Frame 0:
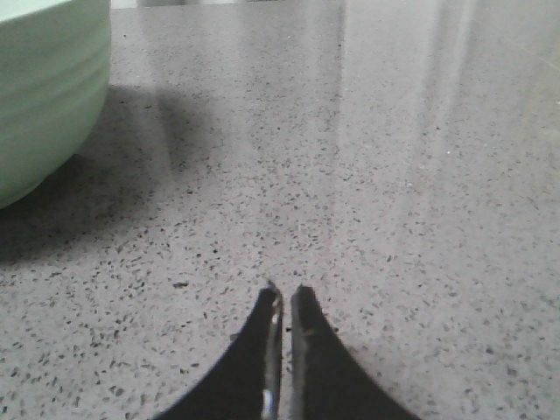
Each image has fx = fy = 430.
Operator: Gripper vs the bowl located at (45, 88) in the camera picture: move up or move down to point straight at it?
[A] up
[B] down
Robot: A
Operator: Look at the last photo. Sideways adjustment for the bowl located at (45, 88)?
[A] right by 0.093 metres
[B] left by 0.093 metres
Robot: B
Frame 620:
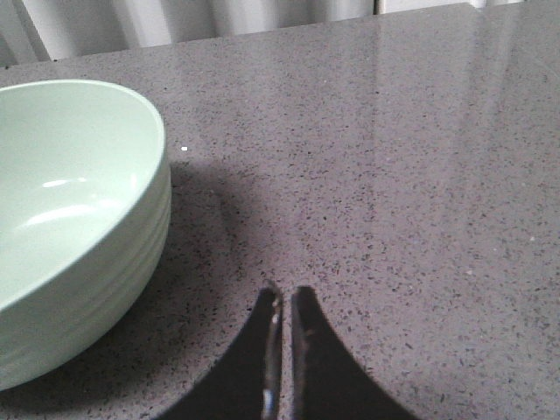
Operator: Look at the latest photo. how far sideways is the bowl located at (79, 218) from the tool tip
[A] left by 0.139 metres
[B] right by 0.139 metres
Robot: A
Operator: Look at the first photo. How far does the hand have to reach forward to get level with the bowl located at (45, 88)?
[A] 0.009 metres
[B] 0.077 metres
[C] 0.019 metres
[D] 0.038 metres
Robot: B
